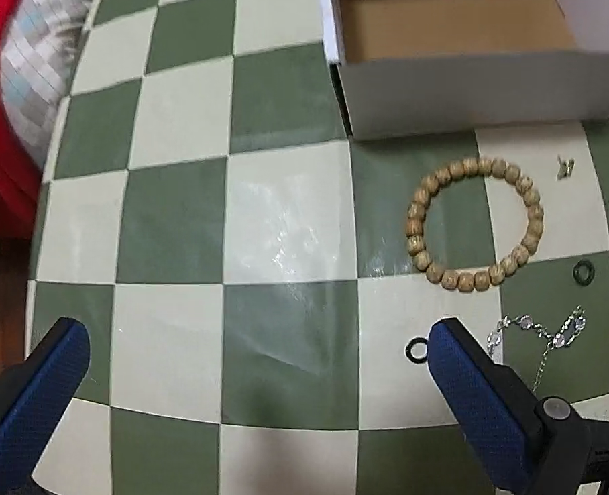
Where in the image do you see the green-and-cream checkered table, and how far from the camera (in mm)? -> <186, 215>, 242 mm
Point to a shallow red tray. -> not in the image
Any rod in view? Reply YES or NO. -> NO
Distance of pixel <50, 400> relative to pixel <353, 361>? -> about 153 mm
Where in the image can you see an open white cardboard box? -> <488, 81>
